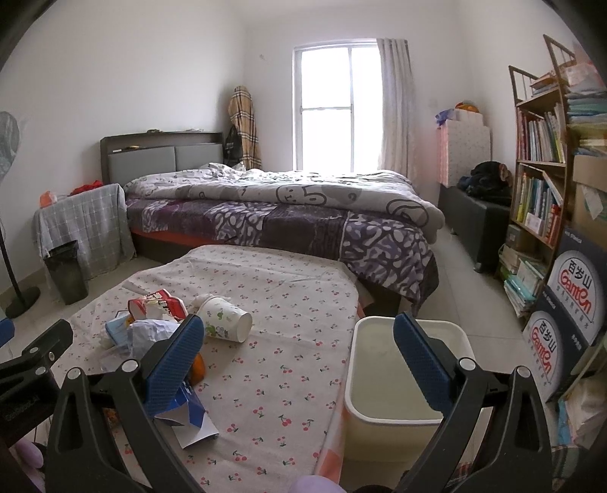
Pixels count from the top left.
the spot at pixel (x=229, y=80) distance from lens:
235 centimetres.
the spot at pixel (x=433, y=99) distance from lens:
183 centimetres.
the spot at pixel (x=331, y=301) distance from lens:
46 centimetres.
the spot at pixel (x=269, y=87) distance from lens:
250 centimetres.
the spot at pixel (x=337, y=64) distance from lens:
215 centimetres.
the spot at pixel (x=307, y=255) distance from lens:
72 centimetres.
